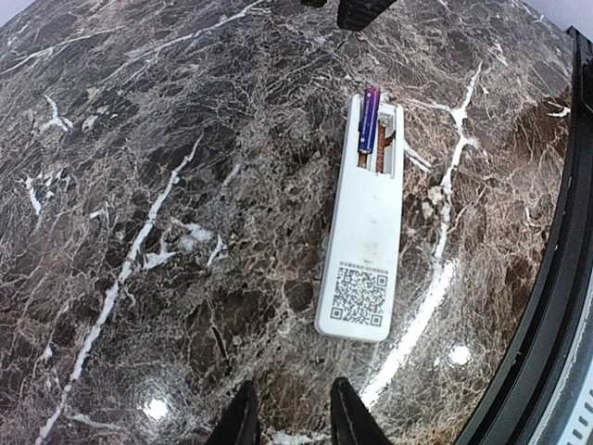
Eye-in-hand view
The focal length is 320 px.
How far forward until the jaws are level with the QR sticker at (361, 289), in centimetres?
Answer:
Around 6 cm.
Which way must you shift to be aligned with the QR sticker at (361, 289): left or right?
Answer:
Right.
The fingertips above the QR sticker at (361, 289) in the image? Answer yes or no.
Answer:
No.
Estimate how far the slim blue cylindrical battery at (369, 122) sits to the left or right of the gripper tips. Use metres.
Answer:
Right by 0.05 m.
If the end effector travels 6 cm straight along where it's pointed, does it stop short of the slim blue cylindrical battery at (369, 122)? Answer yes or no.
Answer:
Yes.
